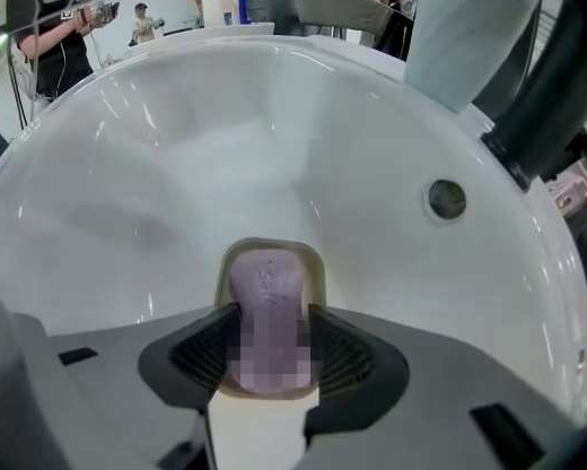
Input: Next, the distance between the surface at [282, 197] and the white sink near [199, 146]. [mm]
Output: 123 millimeters
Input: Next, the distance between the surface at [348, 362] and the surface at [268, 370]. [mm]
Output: 60 millimeters
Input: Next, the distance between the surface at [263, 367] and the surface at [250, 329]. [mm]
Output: 30 millimeters
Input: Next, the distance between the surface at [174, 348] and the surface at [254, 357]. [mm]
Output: 64 millimeters
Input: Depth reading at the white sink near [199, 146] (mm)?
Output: 170 millimeters
